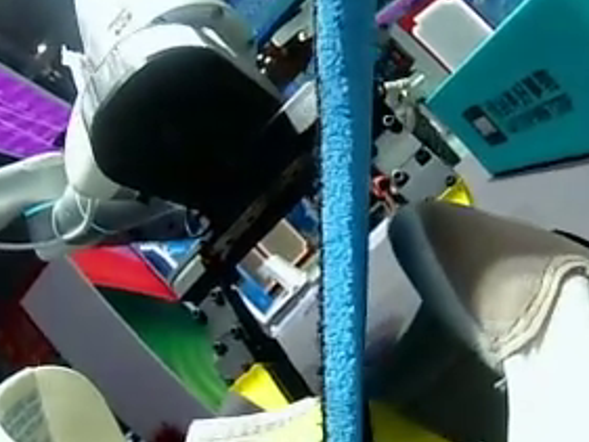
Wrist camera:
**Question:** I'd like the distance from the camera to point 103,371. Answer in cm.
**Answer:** About 454.5 cm.

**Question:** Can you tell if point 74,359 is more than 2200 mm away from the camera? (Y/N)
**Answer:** Y.

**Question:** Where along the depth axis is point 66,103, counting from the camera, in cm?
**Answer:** Depth: 697.3 cm.

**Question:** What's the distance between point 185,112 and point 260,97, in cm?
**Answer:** Just about 3.3 cm.

